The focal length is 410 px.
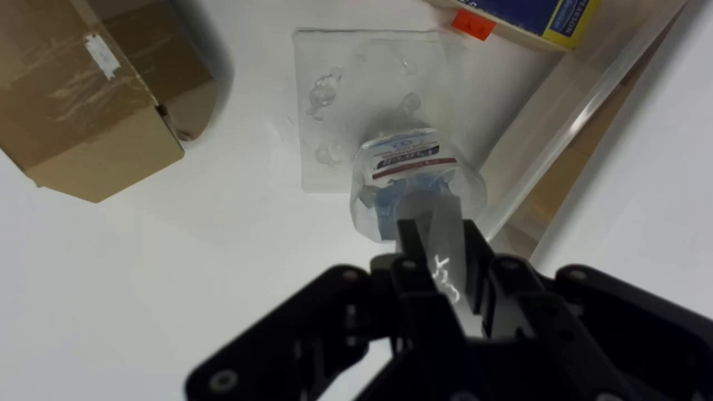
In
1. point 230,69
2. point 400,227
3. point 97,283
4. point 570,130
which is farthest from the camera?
point 97,283

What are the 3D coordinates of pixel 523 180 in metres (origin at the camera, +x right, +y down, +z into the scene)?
(0.089, -0.012, 0.223)

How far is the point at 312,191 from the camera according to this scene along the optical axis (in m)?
0.342

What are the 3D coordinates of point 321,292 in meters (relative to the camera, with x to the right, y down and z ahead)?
(-0.011, 0.025, 0.112)

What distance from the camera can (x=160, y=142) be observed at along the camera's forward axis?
0.265 meters

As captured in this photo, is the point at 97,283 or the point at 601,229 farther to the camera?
the point at 97,283

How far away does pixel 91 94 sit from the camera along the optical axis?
0.803ft

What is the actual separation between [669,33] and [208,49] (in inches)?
10.70

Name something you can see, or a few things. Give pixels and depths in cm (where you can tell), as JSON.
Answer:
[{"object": "lunchbox", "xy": [568, 125], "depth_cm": 21.1}, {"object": "cardboard box", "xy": [94, 94], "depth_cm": 24.5}, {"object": "clear sanitizer bottle", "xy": [409, 161]}]

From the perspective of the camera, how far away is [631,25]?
0.683 feet

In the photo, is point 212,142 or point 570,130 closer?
point 570,130

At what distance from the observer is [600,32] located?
24.1 centimetres

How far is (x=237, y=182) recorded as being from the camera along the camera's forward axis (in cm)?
33.7

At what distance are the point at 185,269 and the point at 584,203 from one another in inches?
12.72

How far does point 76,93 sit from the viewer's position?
245 millimetres

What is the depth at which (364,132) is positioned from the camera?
0.321 m

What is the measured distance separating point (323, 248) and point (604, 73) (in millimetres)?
247

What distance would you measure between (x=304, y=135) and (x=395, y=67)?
87 mm
